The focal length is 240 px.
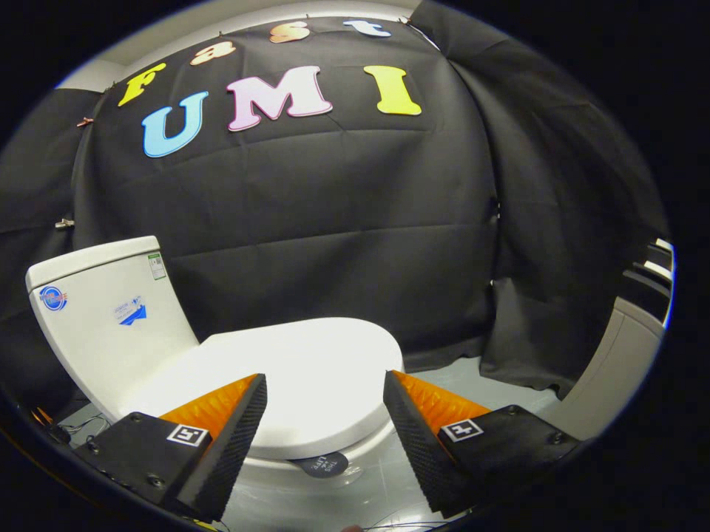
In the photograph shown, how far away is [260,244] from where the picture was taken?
74.8 cm

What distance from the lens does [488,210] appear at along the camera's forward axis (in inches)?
31.19

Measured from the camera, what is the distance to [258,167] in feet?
2.196

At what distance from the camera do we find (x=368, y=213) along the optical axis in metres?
0.755

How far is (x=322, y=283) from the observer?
0.810 metres

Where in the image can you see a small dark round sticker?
(325, 464)

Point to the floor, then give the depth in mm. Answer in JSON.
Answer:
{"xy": [467, 385], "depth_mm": 803}

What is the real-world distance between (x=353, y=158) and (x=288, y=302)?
611 mm

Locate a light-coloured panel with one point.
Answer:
(614, 362)

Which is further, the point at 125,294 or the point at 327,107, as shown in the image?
the point at 327,107

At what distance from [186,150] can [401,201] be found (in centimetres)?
81.2

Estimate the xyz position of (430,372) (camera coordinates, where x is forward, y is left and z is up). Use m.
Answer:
(0.971, -0.367, -0.560)

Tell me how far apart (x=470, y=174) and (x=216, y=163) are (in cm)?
90.8

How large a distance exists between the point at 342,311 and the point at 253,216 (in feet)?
1.609

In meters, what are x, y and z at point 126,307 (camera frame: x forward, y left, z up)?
(0.310, 0.469, -0.098)

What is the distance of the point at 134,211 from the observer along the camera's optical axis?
63.4 centimetres

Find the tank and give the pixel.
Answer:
(104, 318)

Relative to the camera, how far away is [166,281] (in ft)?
1.528

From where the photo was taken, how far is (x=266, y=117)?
615mm

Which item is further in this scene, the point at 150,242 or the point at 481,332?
the point at 481,332

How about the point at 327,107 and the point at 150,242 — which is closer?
the point at 150,242
